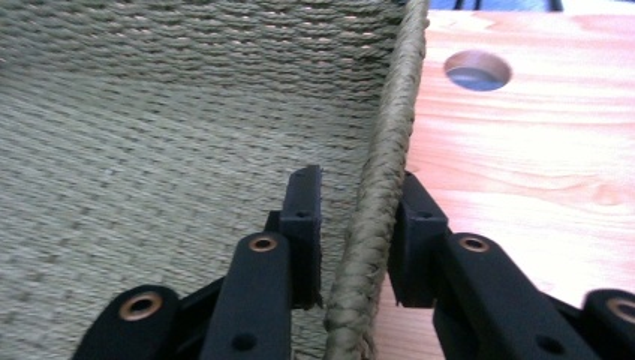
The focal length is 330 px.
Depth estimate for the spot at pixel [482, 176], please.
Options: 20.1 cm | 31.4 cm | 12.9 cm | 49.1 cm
20.1 cm
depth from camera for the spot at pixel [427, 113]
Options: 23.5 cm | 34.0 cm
23.5 cm
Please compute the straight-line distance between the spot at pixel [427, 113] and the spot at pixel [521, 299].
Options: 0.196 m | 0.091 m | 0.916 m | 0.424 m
0.196 m
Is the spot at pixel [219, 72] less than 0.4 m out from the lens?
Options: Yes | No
Yes
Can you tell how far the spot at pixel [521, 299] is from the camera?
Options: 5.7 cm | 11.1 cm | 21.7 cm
5.7 cm
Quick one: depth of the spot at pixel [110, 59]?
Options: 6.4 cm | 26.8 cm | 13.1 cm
26.8 cm
